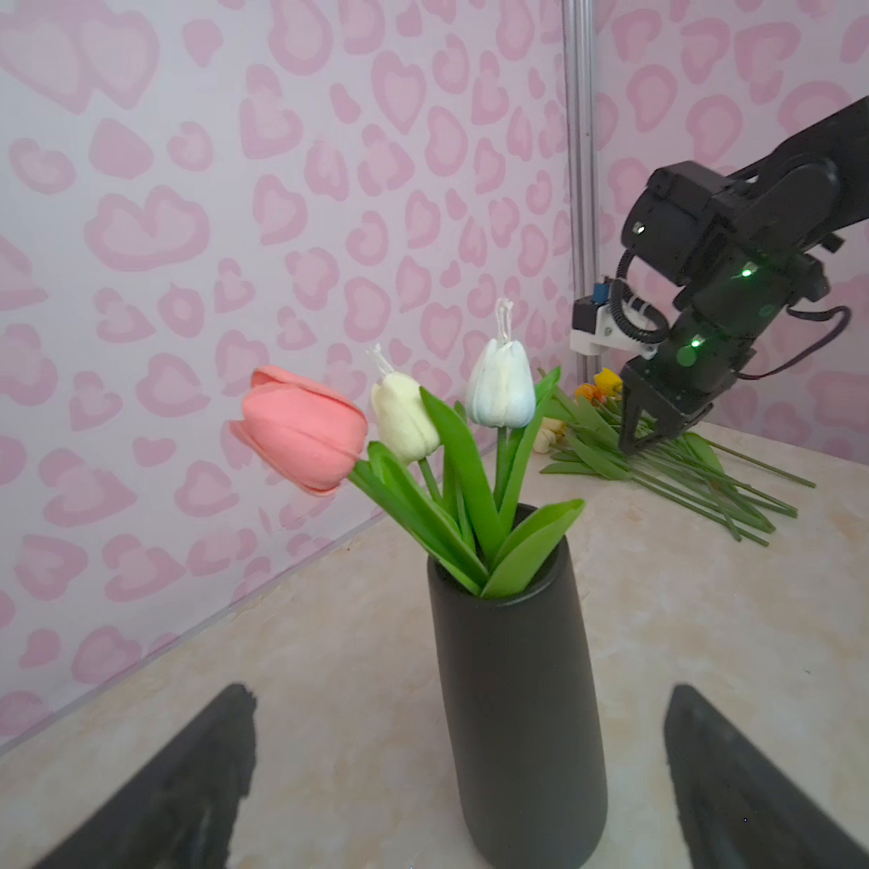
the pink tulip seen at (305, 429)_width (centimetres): 4.2
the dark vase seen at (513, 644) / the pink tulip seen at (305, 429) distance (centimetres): 13.0
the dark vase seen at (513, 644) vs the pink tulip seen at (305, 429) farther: dark vase
